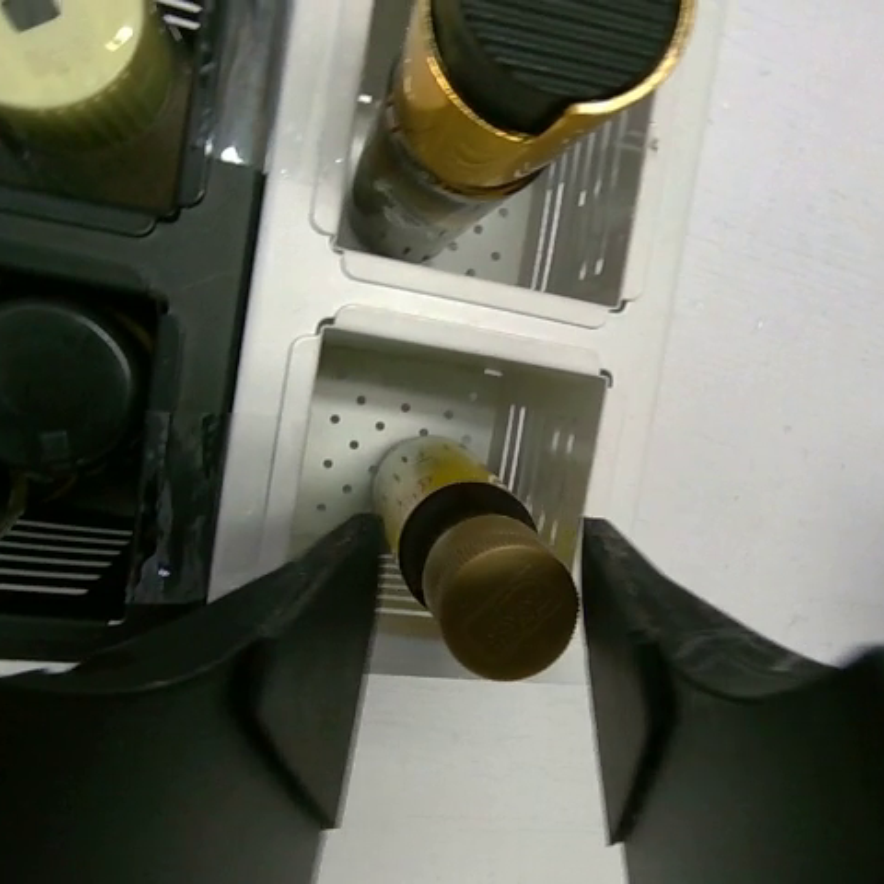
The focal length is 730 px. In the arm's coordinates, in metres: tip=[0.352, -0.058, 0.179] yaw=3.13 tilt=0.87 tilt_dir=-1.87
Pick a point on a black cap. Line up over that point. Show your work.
Black cap: at (45, 376)
Going straight down, the gripper lands at: (477, 530)
Error right in the picture ≈ -0.086 m
Error up in the picture ≈ 0.031 m
Picture right, in the arm's axes = (cos(yaw), sin(yaw)) = (cos(3.13), sin(3.13)) = (-1.000, 0.012)
Picture up, in the arm's axes = (-sin(yaw), cos(yaw)) = (-0.012, -1.000)
Move = error right × picture right + error up × picture up = -0.086 × (-1.000, 0.012) + 0.031 × (-0.012, -1.000) = (0.086, -0.032) m
New position = tip + move = (0.352, -0.058) + (0.086, -0.032) = (0.438, -0.090) m
Distance to move = √(0.086² + (-0.032)²) = 0.092 m
Lined up before the move (within 0.02 m)? 0.092 ≥ 0.02, so no
